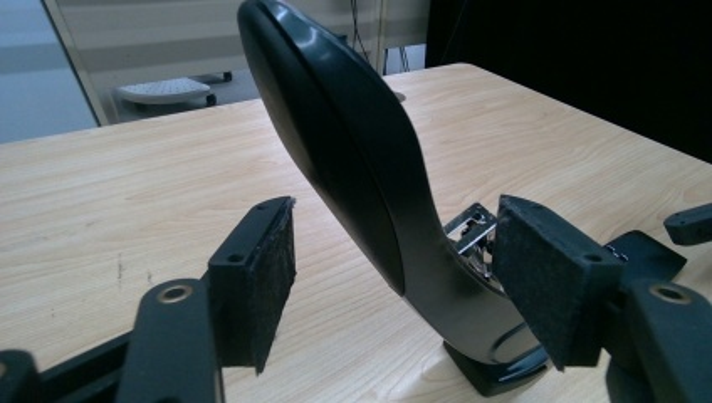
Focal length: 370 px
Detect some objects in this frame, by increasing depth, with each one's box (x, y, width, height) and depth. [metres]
black stapler: [238, 0, 474, 401]; 0.075 m
white footrest: [118, 77, 95, 27]; 1.755 m

